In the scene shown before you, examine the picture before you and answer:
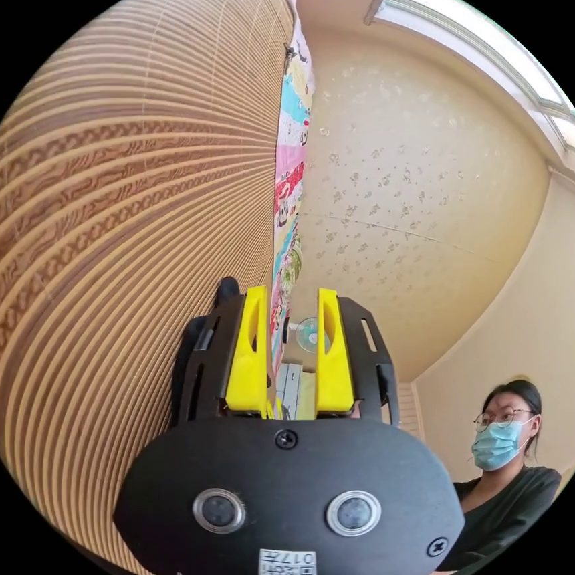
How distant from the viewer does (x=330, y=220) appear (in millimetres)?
1362

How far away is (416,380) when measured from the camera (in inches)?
115.53

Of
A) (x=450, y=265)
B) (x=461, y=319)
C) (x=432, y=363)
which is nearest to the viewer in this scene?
(x=450, y=265)

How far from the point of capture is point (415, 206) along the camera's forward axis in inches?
45.60

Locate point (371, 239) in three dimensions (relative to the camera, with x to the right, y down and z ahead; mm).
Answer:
(671, -393, 1397)

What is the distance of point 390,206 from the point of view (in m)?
1.206

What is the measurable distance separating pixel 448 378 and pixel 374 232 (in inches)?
113.71

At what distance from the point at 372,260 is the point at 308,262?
0.556 meters

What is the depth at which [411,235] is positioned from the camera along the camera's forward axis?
1309mm

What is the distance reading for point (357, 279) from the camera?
5.465 feet

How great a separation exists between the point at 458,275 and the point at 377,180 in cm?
130.5

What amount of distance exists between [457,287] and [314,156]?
1905mm

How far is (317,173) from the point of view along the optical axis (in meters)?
1.159

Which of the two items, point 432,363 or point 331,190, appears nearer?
point 331,190

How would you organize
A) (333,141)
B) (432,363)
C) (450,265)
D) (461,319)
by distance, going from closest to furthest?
(333,141) < (450,265) < (461,319) < (432,363)

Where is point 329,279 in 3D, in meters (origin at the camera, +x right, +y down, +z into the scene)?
(0.392, -0.072, 1.716)

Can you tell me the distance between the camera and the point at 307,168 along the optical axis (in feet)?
3.768

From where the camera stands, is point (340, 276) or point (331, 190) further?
point (340, 276)

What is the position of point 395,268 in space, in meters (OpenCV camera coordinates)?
(0.969, -0.177, 1.525)

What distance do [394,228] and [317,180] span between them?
708mm

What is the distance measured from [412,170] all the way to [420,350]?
94.76 inches

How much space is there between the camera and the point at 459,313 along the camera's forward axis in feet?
5.653
